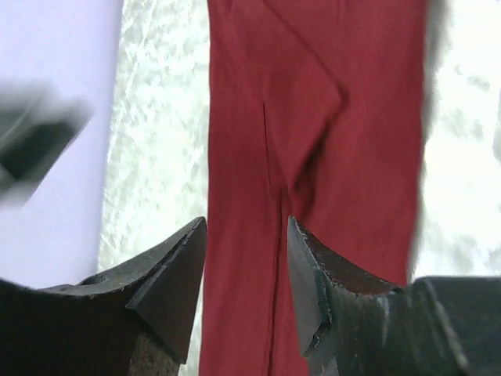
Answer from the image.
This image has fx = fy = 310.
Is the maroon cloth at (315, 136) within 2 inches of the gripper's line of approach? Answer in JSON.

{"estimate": false}

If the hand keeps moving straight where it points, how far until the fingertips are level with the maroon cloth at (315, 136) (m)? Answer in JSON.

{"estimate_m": 0.126}

